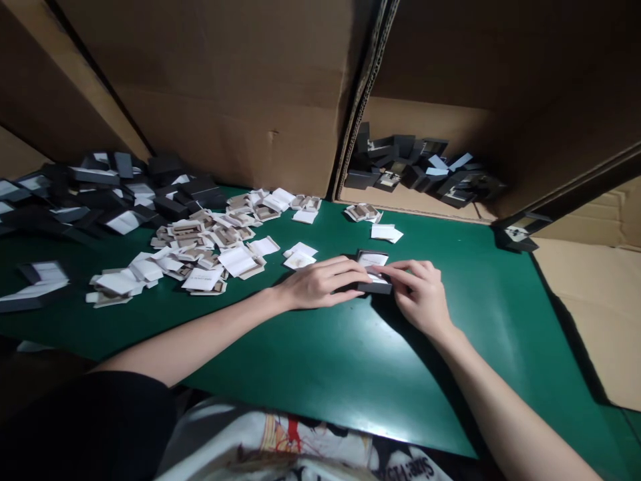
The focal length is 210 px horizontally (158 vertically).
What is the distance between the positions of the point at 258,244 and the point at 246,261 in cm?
5.5

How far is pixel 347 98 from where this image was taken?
27.0 cm

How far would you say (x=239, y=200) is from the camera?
0.405m

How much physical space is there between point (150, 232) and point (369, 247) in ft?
1.349

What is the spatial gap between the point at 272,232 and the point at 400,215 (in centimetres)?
26.8

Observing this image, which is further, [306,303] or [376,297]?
[376,297]

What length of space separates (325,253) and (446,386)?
0.898 ft

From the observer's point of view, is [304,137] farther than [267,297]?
Yes

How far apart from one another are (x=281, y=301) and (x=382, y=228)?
0.260 metres

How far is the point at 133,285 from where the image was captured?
0.878ft

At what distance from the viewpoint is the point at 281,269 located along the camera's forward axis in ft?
1.128

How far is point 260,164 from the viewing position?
1.255 ft

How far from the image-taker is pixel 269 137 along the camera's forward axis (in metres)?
0.329

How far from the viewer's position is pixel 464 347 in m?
0.255

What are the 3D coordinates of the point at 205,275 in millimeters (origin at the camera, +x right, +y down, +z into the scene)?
(-164, 67, 290)

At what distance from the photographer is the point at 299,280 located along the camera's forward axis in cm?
27.9

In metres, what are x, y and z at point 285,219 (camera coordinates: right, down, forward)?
(-0.069, -0.055, 0.408)

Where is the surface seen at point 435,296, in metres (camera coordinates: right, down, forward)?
(0.143, 0.093, 0.271)

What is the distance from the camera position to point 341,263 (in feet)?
0.913

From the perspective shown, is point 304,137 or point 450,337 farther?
point 304,137

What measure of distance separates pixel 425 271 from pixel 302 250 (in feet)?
0.621
